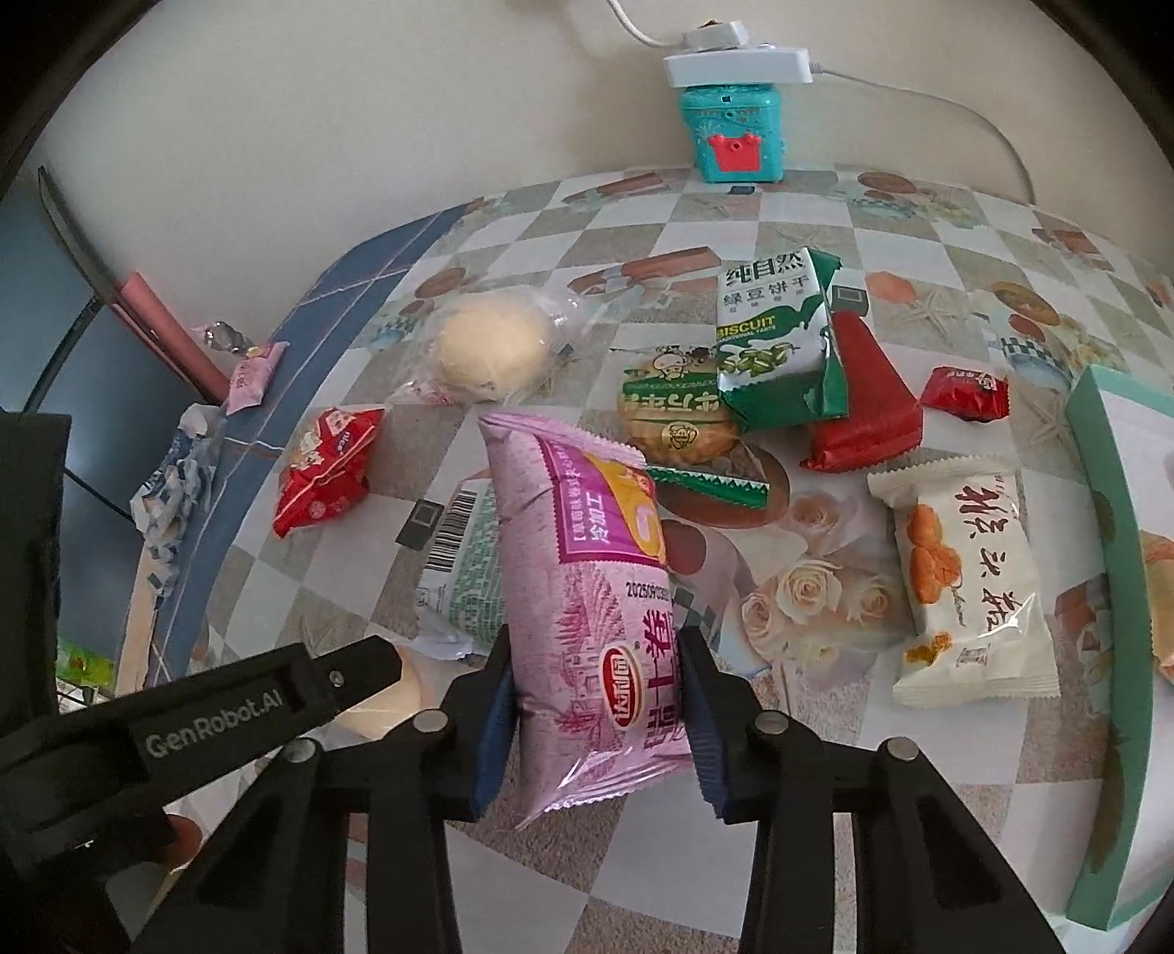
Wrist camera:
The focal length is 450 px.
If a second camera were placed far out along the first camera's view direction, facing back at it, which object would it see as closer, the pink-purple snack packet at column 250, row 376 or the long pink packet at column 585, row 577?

the pink-purple snack packet

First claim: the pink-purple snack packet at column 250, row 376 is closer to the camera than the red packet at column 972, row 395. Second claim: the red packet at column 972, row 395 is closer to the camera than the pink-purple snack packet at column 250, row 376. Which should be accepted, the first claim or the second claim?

the second claim

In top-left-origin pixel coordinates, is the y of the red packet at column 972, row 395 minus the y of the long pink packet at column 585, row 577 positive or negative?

negative

